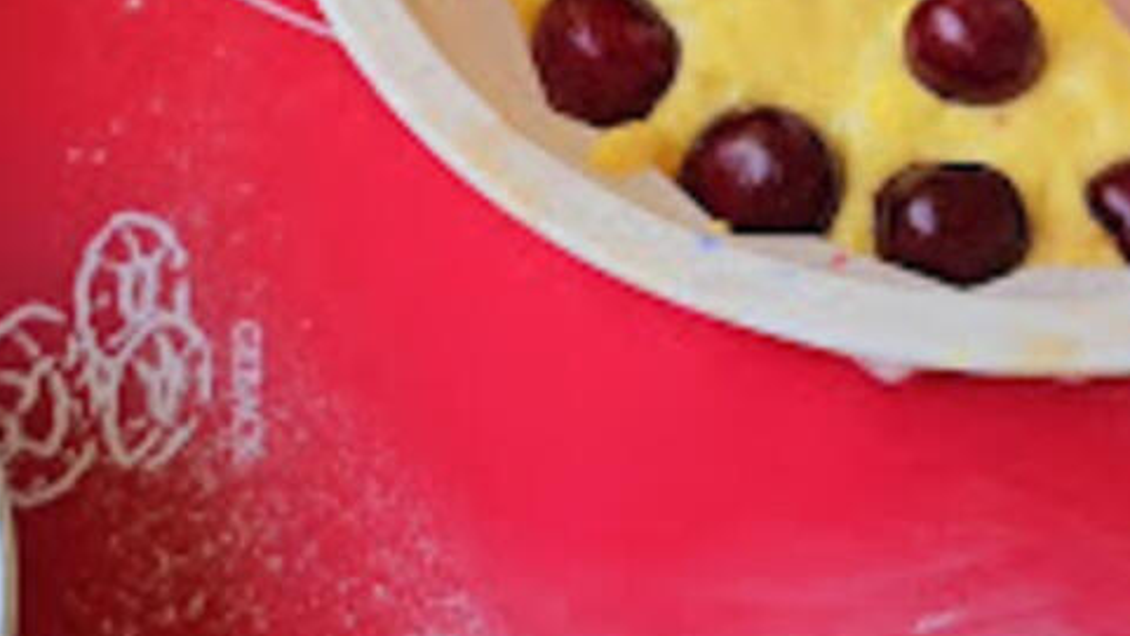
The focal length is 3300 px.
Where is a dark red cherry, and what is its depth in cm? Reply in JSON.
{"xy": [952, 221], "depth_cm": 53.5}
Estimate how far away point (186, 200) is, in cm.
58.2
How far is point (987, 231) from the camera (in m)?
0.536
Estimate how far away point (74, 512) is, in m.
0.554
